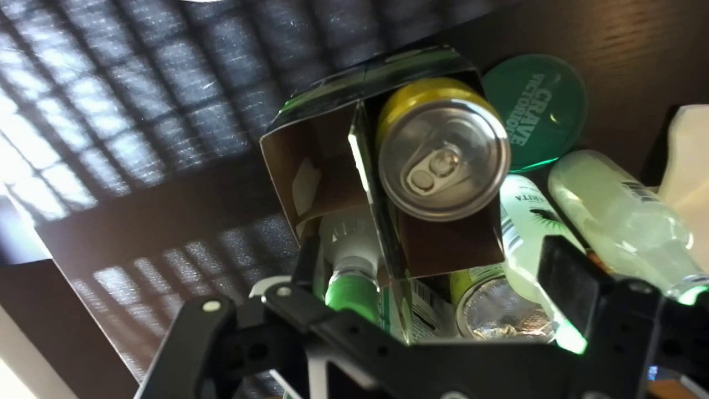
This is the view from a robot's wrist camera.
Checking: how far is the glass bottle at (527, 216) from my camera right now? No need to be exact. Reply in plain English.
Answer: The camera is separated from the glass bottle at (527, 216) by 0.26 m.
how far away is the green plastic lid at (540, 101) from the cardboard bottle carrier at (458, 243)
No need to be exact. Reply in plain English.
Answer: The distance separating the cardboard bottle carrier at (458, 243) and the green plastic lid at (540, 101) is roughly 0.13 m.
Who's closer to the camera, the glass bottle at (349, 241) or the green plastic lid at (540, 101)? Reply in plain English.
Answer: Comparing how far the glass bottle at (349, 241) and the green plastic lid at (540, 101) are from the camera, the nearer is the glass bottle.
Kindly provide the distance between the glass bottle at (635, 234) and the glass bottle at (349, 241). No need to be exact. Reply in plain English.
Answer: The real-world distance between the glass bottle at (635, 234) and the glass bottle at (349, 241) is approximately 0.16 m.
